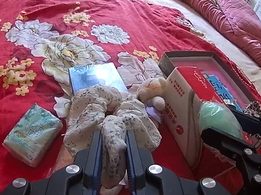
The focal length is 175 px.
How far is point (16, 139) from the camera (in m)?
0.194
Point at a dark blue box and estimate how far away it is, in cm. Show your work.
Location: (97, 77)
Opposite edges: (69, 82), (121, 77)
Apparent span = sqrt((121 - 69)**2 + (82 - 77)**2) = 52 px
Real span ~ 7.5 cm
Depth = focal length * real span / apparent span = 175 * 7.5 / 52 = 25.2 cm
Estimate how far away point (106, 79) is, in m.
0.251
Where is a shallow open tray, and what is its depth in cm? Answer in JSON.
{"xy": [185, 57], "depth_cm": 44.0}
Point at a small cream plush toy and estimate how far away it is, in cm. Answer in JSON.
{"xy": [151, 90], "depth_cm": 27.1}
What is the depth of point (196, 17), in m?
0.811
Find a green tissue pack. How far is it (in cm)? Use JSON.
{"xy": [32, 133], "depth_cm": 20.6}
